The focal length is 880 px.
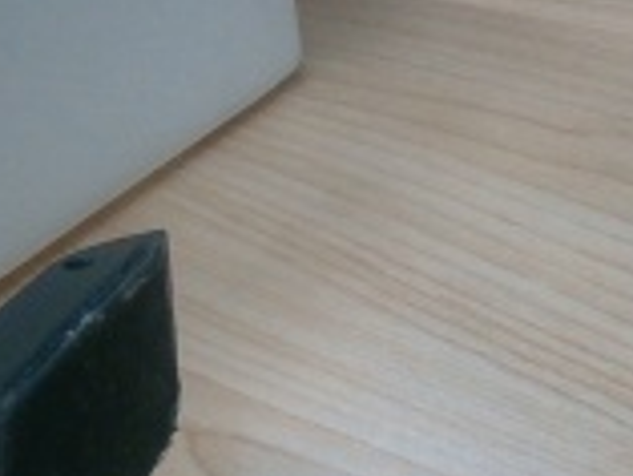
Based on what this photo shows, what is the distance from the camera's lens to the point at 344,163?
9.27 inches

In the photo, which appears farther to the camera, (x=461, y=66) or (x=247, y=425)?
(x=461, y=66)

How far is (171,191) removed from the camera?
23.7 cm

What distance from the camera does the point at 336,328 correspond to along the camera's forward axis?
187 mm

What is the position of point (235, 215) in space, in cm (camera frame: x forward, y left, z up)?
(22.4, 1.9, 0.6)

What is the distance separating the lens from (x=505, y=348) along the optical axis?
17.4cm

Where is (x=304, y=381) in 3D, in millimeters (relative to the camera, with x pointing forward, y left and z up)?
(177, 2, -29)

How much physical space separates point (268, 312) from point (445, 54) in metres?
0.12

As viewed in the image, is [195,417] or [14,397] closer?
[14,397]

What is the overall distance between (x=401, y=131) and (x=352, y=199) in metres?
0.03

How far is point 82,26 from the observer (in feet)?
0.66

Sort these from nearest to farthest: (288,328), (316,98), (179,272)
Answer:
(288,328), (179,272), (316,98)

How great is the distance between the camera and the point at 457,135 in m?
0.24

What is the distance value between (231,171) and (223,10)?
0.04m

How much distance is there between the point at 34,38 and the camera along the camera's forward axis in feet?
0.64

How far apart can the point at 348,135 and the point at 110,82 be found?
66 millimetres

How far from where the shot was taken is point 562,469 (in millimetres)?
150

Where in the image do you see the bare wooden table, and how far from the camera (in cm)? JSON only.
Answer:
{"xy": [542, 369], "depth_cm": 16.8}
